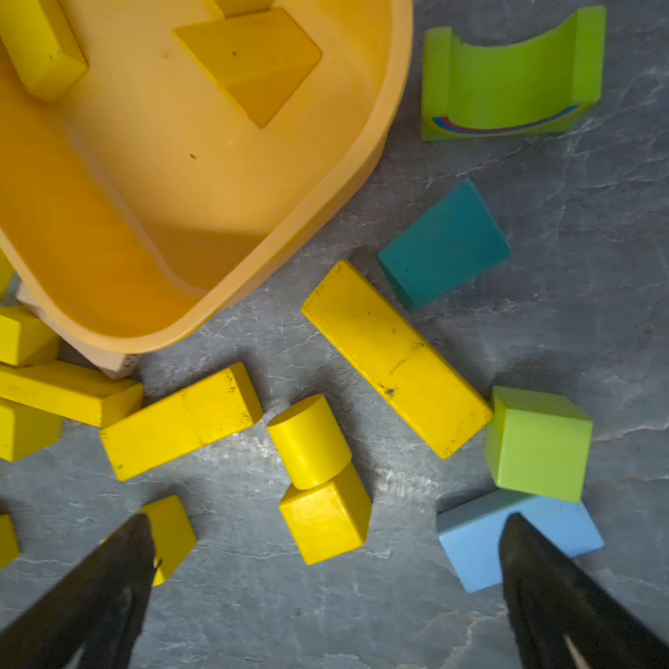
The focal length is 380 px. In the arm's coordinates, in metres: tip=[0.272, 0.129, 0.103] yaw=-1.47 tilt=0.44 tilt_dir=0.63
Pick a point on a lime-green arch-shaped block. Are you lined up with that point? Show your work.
Lime-green arch-shaped block: at (529, 87)
Going straight down, the gripper lands at: (368, 419)
Gap right in the image ≈ 0.060 m
Gap up in the image ≈ 0.131 m
Image right, in the arm's axes = (cos(yaw), sin(yaw)) = (cos(-1.47), sin(-1.47)) = (0.101, -0.995)
Image up, in the arm's axes = (-sin(yaw), cos(yaw)) = (0.995, 0.101)
Move = gap right × image right + gap up × image up = 0.060 × (0.101, -0.995) + 0.131 × (0.995, 0.101) = (0.136, -0.046) m
New position = tip + move = (0.272, 0.129) + (0.136, -0.046) = (0.408, 0.083) m
Distance to move = √(0.136² + (-0.046)²) = 0.144 m
Lined up (within 0.02 m)? 0.144 ≥ 0.02, so no
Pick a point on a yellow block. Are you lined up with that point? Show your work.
Yellow block: at (415, 379)
Going straight down, the gripper lands at: (368, 419)
Gap right in the image ≈ 0.021 m
Gap up in the image ≈ 0.023 m
Image right, in the arm's axes = (cos(yaw), sin(yaw)) = (cos(-1.47), sin(-1.47)) = (0.101, -0.995)
Image up, in the arm's axes = (-sin(yaw), cos(yaw)) = (0.995, 0.101)
Move = gap right × image right + gap up × image up = 0.021 × (0.101, -0.995) + 0.023 × (0.995, 0.101) = (0.025, -0.019) m
New position = tip + move = (0.272, 0.129) + (0.025, -0.019) = (0.297, 0.110) m
Distance to move = √(0.025² + (-0.019)²) = 0.031 m
Lined up (within 0.02 m)? 0.031 ≥ 0.02, so no
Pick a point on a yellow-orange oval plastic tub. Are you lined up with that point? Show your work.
Yellow-orange oval plastic tub: at (147, 205)
Going straight down, the gripper lands at: (368, 419)
Gap right in the image ≈ -0.118 m
Gap up in the image ≈ 0.099 m
Image right, in the arm's axes = (cos(yaw), sin(yaw)) = (cos(-1.47), sin(-1.47)) = (0.101, -0.995)
Image up, in the arm's axes = (-sin(yaw), cos(yaw)) = (0.995, 0.101)
Move = gap right × image right + gap up × image up = -0.118 × (0.101, -0.995) + 0.099 × (0.995, 0.101) = (0.087, 0.127) m
New position = tip + move = (0.272, 0.129) + (0.087, 0.127) = (0.359, 0.256) m
Distance to move = √(0.087² + 0.127²) = 0.154 m
Lined up (within 0.02 m)? 0.154 ≥ 0.02, so no
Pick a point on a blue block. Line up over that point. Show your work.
Blue block: at (451, 245)
Going straight down, the gripper lands at: (368, 419)
Gap right in the image ≈ 0.034 m
Gap up in the image ≈ 0.075 m
Image right, in the arm's axes = (cos(yaw), sin(yaw)) = (cos(-1.47), sin(-1.47)) = (0.101, -0.995)
Image up, in the arm's axes = (-sin(yaw), cos(yaw)) = (0.995, 0.101)
Move = gap right × image right + gap up × image up = 0.034 × (0.101, -0.995) + 0.075 × (0.995, 0.101) = (0.078, -0.026) m
New position = tip + move = (0.272, 0.129) + (0.078, -0.026) = (0.350, 0.103) m
Distance to move = √(0.078² + (-0.026)²) = 0.082 m
Already lined up (within 0.02 m)? 0.082 ≥ 0.02, so no
